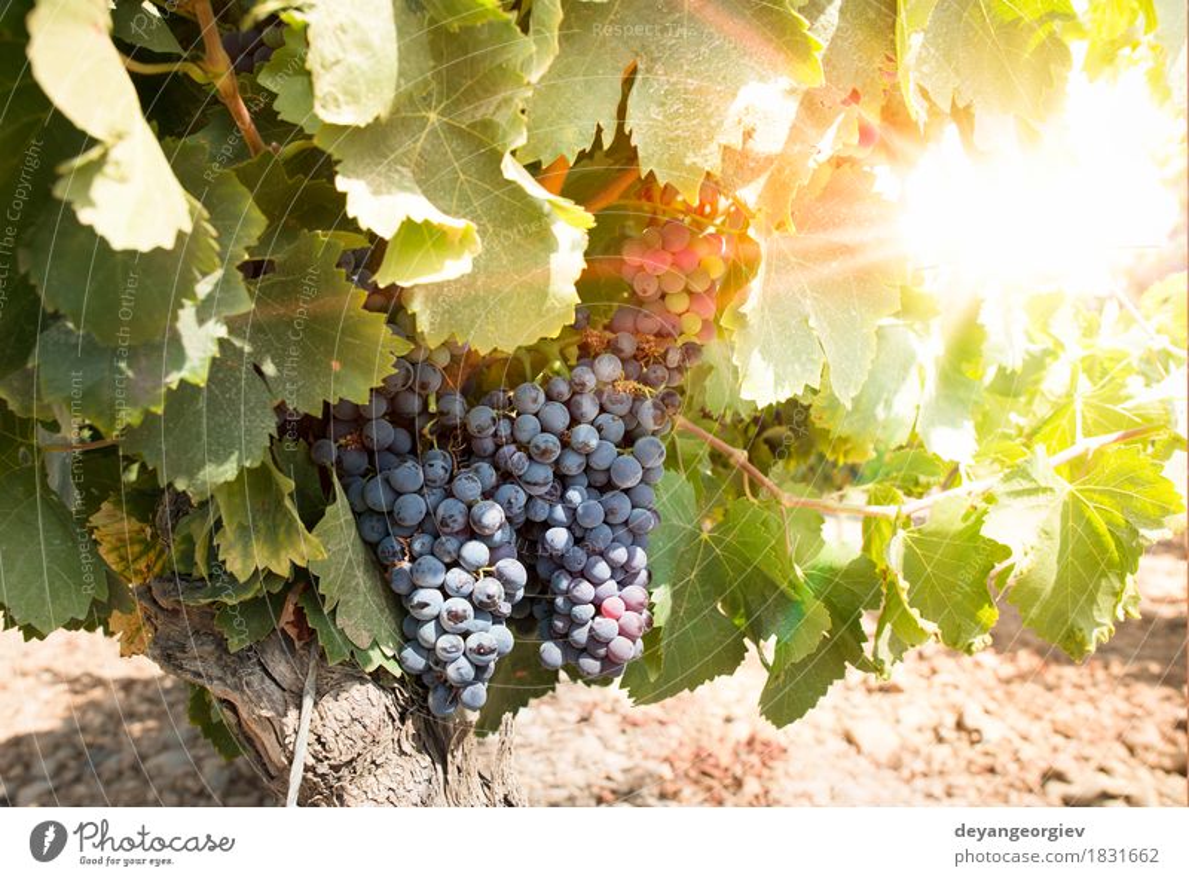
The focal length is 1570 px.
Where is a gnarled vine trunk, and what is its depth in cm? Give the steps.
Pixel: (342, 720)
Endpoints: (137, 598), (517, 803)
Apparent size = sqrt((517 - 137)^2 + (803 - 598)^2) = 432 px
True size: about 18.6 cm
Depth = focal length * true size / apparent size = 1570 * 18.6 / 432 = 67.6 cm
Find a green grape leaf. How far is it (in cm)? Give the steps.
Pixel: (462, 191)
Endpoints: (412, 12), (507, 348)
Apparent size = sqrt((507 - 412)^2 + (348 - 12)^2) = 349 px
True size: about 12.7 cm
Depth = focal length * true size / apparent size = 1570 * 12.7 / 349 = 57.1 cm
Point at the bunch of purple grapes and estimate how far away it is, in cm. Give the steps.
Pixel: (526, 482)
Endpoints: (406, 669), (687, 228)
Apparent size = sqrt((687 - 406)^2 + (669 - 228)^2) = 523 px
True size: about 21.7 cm
Depth = focal length * true size / apparent size = 1570 * 21.7 / 523 = 65.1 cm
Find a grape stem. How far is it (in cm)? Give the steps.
Pixel: (907, 506)
Endpoints: (679, 430), (1157, 430)
Apparent size = 1157 - 679 = 478 px
True size: about 23.2 cm
Depth = focal length * true size / apparent size = 1570 * 23.2 / 478 = 76.2 cm
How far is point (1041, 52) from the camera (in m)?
0.664
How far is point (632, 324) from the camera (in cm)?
68.1
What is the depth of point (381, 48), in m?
0.545
